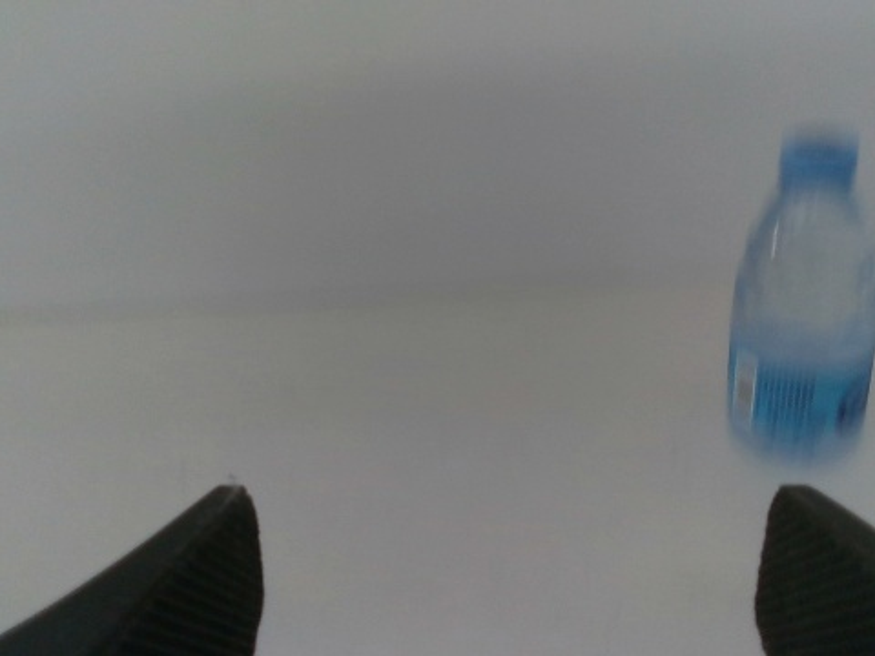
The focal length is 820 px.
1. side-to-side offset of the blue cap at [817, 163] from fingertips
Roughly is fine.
Right by 14 cm.
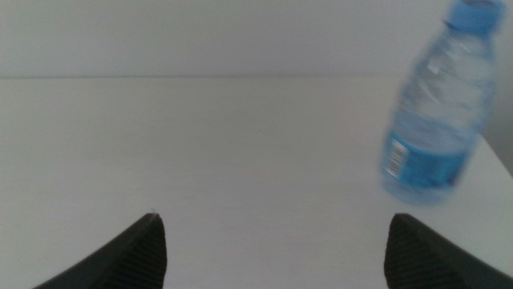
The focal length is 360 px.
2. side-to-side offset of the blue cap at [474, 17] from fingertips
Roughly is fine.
Right by 13 cm.
